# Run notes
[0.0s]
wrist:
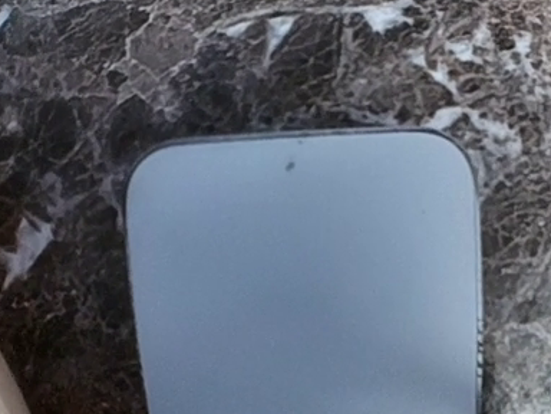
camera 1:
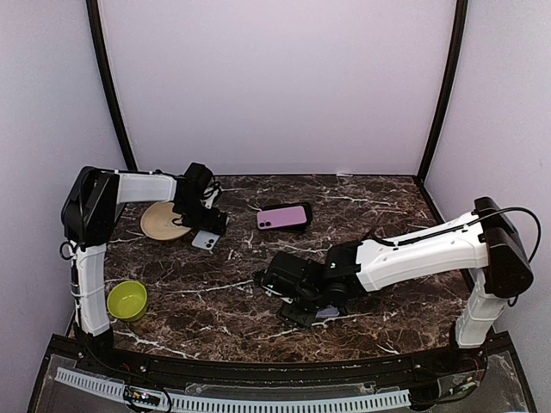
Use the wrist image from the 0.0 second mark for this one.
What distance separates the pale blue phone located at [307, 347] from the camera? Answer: Around 94 mm.
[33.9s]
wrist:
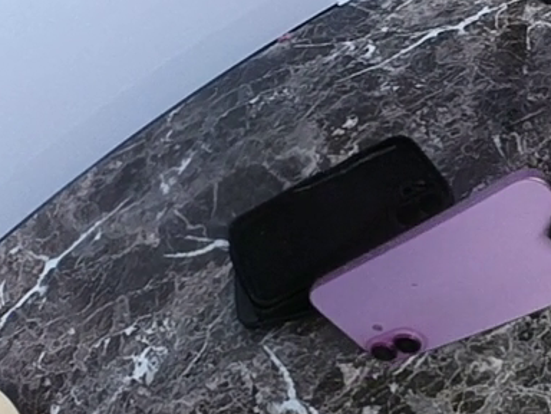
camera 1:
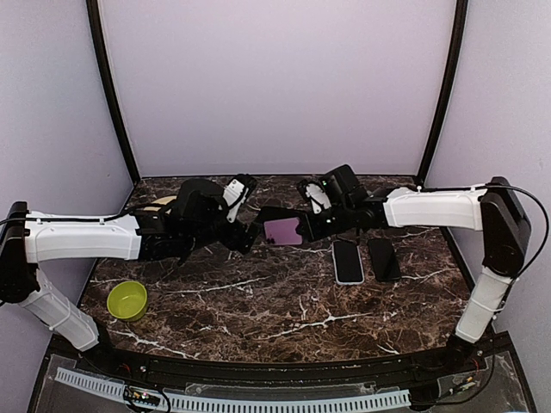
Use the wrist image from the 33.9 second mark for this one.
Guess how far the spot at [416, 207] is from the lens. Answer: Around 317 mm.
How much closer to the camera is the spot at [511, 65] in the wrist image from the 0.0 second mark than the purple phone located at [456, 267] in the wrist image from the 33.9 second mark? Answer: 116 mm.
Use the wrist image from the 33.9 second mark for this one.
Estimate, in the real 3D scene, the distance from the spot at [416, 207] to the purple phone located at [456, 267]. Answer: Around 108 mm.
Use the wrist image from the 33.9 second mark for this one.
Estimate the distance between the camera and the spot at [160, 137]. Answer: Around 496 mm.
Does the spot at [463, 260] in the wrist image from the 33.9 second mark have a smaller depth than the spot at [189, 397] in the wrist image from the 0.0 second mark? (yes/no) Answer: No.
